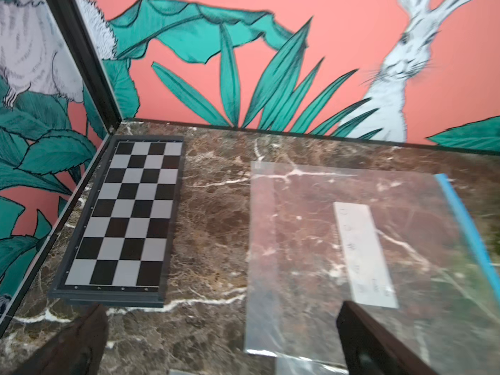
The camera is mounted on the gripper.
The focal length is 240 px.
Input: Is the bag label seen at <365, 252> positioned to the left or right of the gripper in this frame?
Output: right
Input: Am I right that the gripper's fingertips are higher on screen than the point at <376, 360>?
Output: yes
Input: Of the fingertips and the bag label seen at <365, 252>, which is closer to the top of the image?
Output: the bag label seen at <365, 252>
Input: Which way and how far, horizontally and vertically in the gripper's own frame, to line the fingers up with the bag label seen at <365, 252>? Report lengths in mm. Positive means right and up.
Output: 202, -148
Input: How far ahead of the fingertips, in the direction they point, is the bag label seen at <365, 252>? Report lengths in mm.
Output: 190
